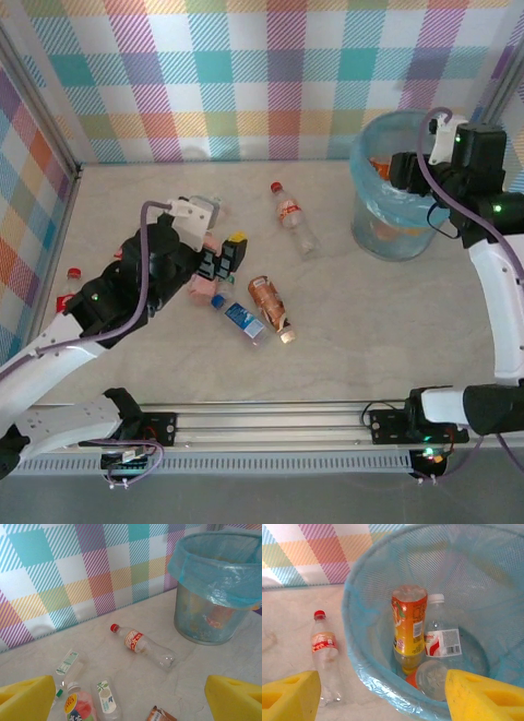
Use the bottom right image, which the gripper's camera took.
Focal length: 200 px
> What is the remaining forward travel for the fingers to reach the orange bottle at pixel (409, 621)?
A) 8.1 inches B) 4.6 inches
A
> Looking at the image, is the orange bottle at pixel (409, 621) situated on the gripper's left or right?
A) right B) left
A
